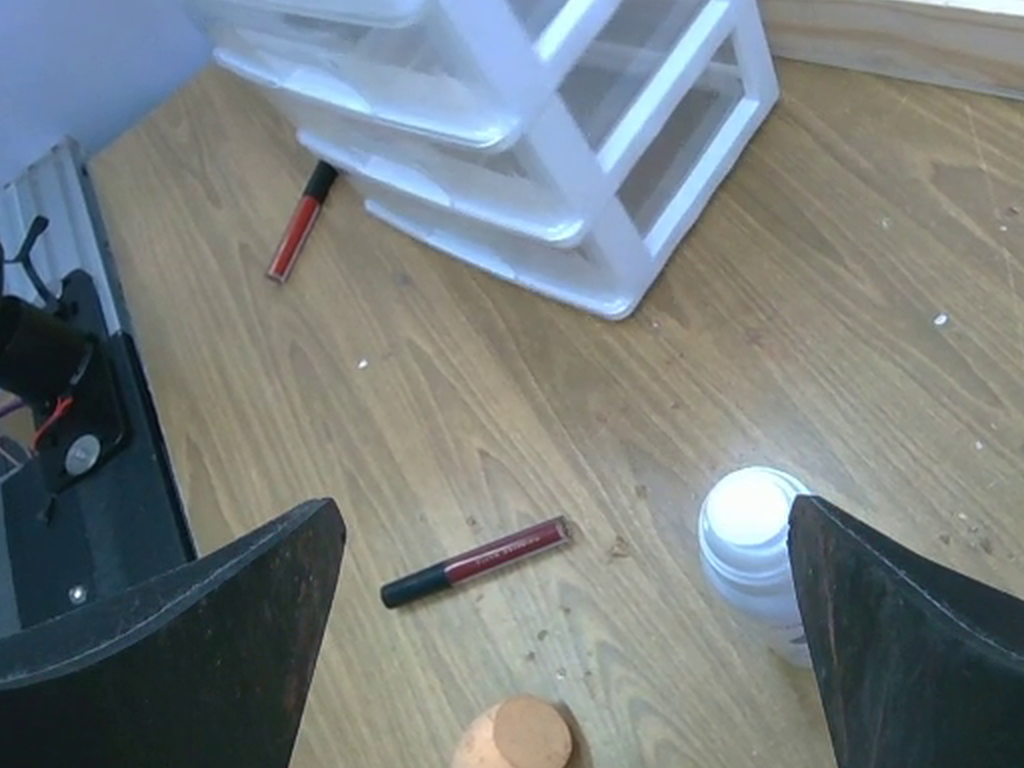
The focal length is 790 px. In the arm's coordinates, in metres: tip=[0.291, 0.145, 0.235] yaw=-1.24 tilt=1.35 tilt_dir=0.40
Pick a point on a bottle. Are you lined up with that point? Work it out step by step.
Bottle: pixel (745, 509)
Spot straight below the gripper: (749, 677)
Offset right in the picture ≈ 0.026 m
Offset up in the picture ≈ 0.021 m
Picture right, in the arm's axes = (cos(yaw), sin(yaw)) = (cos(-1.24), sin(-1.24)) = (0.325, -0.946)
Picture up, in the arm's axes = (-sin(yaw), cos(yaw)) = (0.946, 0.325)
Move = offset right × picture right + offset up × picture up = 0.026 × (0.325, -0.946) + 0.021 × (0.946, 0.325) = (0.028, -0.018) m
Goal = tip + move = (0.291, 0.145) + (0.028, -0.018) = (0.319, 0.127) m
Length of the move = √(0.028² + (-0.018)²) = 0.033 m
Lined up (within 0.02 m)? 0.033 ≥ 0.02, so no
